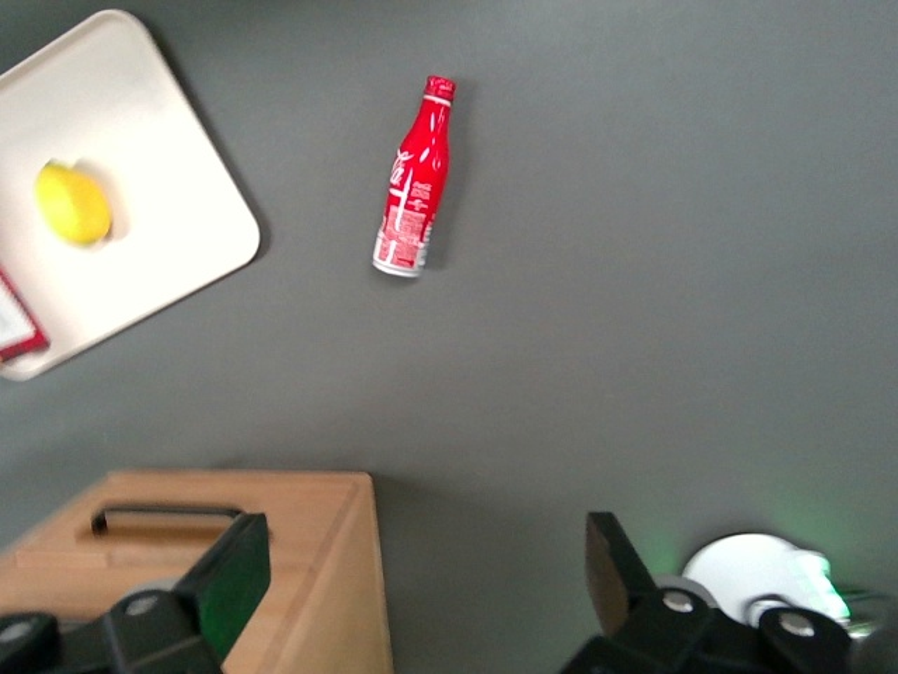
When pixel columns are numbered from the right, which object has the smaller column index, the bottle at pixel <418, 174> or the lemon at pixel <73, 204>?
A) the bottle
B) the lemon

A

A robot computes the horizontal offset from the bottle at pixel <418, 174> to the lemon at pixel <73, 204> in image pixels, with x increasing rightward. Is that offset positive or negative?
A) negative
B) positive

A

